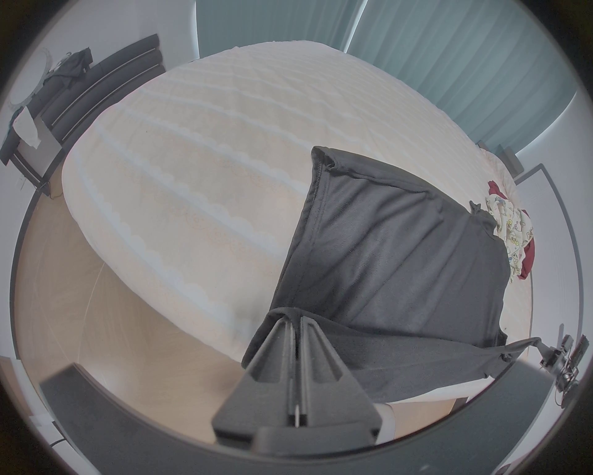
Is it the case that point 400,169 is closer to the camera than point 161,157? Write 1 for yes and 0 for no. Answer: 0
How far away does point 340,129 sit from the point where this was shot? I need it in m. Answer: That's 0.248 metres.
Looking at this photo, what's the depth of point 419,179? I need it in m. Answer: That's 0.232 metres.
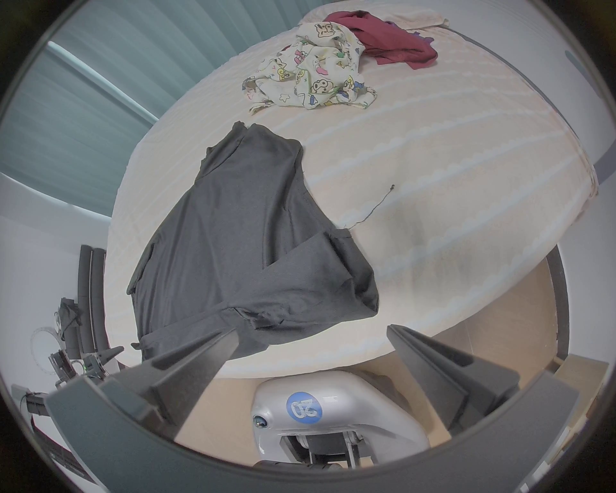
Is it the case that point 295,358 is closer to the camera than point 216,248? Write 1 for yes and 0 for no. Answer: 1
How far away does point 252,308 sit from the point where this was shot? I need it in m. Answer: That's 0.206 metres.
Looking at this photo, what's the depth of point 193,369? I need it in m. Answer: That's 0.050 metres.
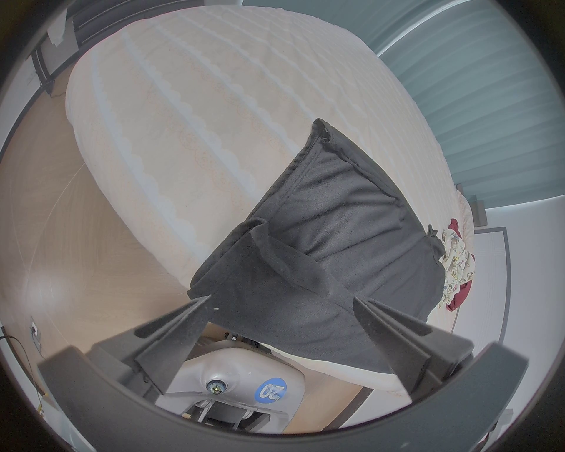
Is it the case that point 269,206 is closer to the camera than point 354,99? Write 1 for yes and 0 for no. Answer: 1
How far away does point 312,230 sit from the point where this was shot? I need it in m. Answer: That's 0.171 metres.
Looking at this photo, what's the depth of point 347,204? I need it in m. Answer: That's 0.200 metres.
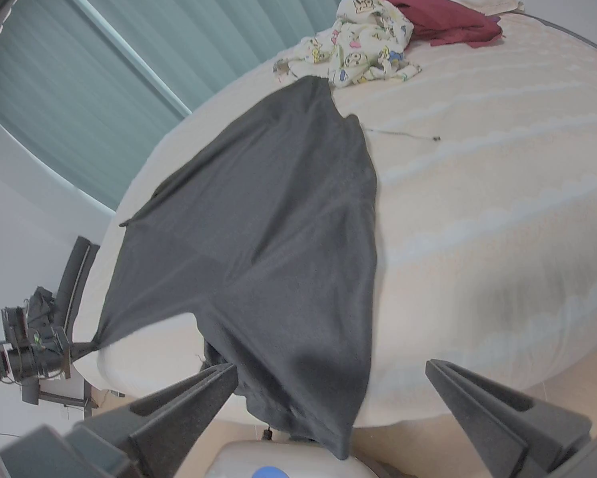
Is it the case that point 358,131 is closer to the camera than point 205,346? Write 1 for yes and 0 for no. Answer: 0
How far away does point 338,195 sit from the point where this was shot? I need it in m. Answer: That's 0.176 metres.
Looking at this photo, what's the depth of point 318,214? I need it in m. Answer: That's 0.175 metres.
